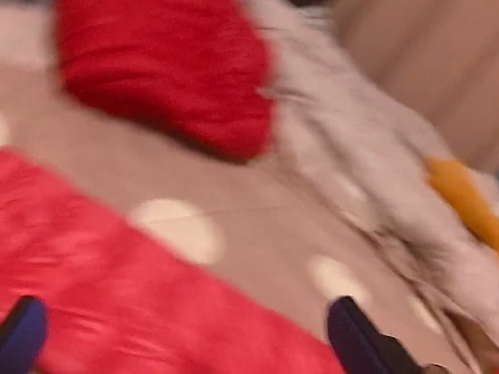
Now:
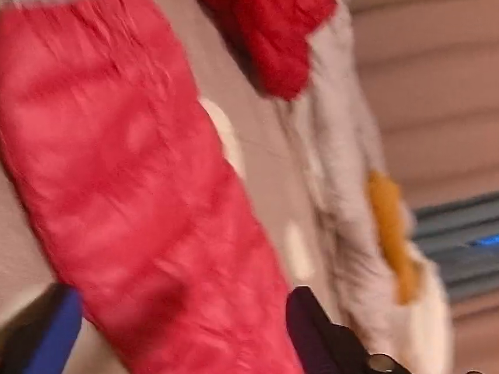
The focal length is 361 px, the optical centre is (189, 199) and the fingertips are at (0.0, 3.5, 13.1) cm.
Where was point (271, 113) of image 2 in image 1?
[259, 173]
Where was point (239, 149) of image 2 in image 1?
[210, 223]
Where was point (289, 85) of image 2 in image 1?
[248, 144]
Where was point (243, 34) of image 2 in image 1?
[179, 128]
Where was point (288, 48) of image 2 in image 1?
[230, 114]
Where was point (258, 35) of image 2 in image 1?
[188, 123]
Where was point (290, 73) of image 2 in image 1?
[244, 133]
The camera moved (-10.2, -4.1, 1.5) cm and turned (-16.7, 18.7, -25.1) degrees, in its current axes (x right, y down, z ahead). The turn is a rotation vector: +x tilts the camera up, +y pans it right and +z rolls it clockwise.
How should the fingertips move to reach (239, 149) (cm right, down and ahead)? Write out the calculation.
In image 1: (210, 223)
Lens distortion: small
Without the rotation = (210, 223) rotated by (16.7, -18.7, 25.1) degrees = (103, 98)
Shift in x = 103 - 239 = -136 px
Pixels from centre = 103 - 189 = -86 px
Depth = (focal length * move right - pixels from centre * move ahead) / shift = (361 * (-10.2) - (-86) * 1.5) / (-136) = (-3682.2 - (-129)) / (-136) = -3553.2 / (-136) = 26.1 cm
Right of the camera = (x - centre x) * depth / focal length = (239 - 189) * 26.1 / 361 = 3.6 cm
Down from the camera = (y - centre y) * depth / focal length = (149 - 199) * 26.1 / 361 = -3.6 cm
From the fingertips = (right, down, depth) - fingertips = (3.6, -3.6, 26.1) - (0.0, 3.5, 13.1) = (3.6, -7.1, 13.0) cm
Is that point where the fingertips would close? no
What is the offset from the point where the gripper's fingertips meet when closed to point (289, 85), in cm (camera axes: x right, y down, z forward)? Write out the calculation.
In image 1: (248, 144)
Lens distortion: small
Without the rotation = (248, 144) rotated by (16.7, -18.7, 25.1) degrees = (176, 39)
Shift in x = 176 - 289 = -113 px
Pixels from centre = 176 - 189 = -13 px
Depth = (focal length * move right - pixels from centre * move ahead) / shift = (361 * (-10.2) - (-13) * 1.5) / (-113) = (-3682.2 - (-19.5)) / (-113) = -3662.7 / (-113) = 32.4 cm
Right of the camera ≈ 9.6 cm
Down from the camera ≈ -10.9 cm
From the fingertips = (right, down, depth) - fingertips = (9.6, -10.9, 32.4) - (0.0, 3.5, 13.1) = (9.6, -14.4, 19.3) cm
Is that point where the fingertips would close? no
